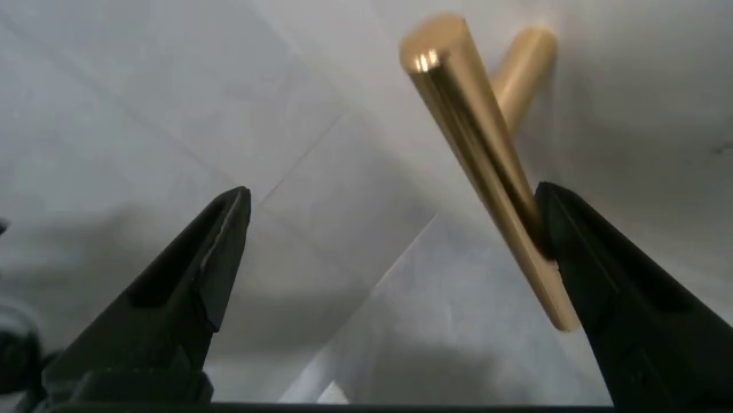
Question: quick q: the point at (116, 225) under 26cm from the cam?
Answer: no

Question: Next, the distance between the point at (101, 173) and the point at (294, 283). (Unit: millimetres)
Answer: 378mm

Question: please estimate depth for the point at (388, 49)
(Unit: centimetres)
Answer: 33.1cm

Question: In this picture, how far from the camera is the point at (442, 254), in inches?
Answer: 32.2in

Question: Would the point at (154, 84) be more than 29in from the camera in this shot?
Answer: no

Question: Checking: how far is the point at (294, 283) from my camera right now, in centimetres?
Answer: 73.1cm

